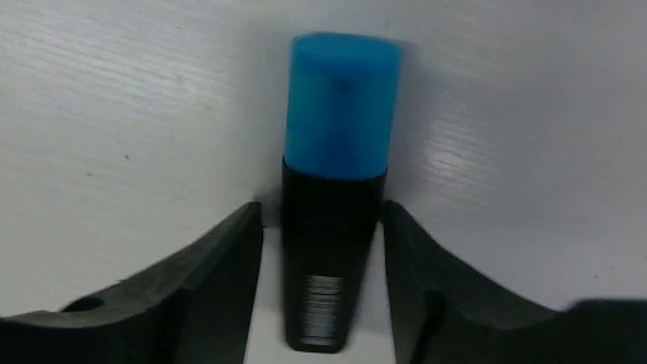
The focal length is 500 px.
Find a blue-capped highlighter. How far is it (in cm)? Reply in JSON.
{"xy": [345, 75], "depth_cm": 11.4}
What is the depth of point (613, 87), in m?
0.129
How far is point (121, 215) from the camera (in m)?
0.150
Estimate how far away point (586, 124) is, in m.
0.134
